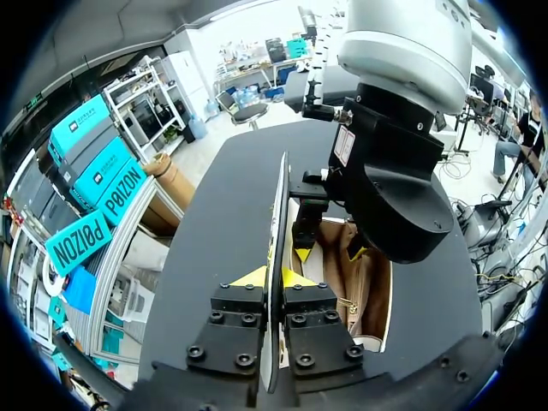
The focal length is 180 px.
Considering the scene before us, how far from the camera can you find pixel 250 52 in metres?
3.58

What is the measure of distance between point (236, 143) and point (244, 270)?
20.82 inches

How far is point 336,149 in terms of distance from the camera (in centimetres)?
13.6

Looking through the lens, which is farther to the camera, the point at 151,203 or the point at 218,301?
the point at 151,203

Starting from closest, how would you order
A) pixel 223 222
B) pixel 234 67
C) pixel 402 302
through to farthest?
pixel 402 302
pixel 223 222
pixel 234 67

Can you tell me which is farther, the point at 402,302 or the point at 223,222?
the point at 223,222

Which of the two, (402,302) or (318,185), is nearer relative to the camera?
(318,185)

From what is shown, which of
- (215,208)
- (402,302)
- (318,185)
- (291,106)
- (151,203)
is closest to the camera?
(318,185)

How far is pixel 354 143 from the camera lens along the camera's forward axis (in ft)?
0.35

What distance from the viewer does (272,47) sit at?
331.7 centimetres

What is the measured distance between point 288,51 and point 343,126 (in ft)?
16.22

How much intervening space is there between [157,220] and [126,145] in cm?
160.9

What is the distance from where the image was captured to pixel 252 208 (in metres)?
0.43

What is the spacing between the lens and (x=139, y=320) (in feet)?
2.38

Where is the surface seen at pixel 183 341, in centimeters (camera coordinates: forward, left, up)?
(24.6, 17.6, -26.9)

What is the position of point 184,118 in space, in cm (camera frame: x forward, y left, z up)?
(327.3, 192.8, 184.4)

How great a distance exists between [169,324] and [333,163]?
1.366ft

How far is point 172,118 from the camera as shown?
3015 millimetres

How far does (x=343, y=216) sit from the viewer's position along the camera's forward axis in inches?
13.48

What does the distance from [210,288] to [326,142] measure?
506 mm

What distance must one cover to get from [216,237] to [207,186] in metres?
0.21

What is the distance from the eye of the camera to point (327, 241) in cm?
27.9

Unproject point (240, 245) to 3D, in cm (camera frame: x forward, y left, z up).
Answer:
(36.7, 7.0, -8.6)
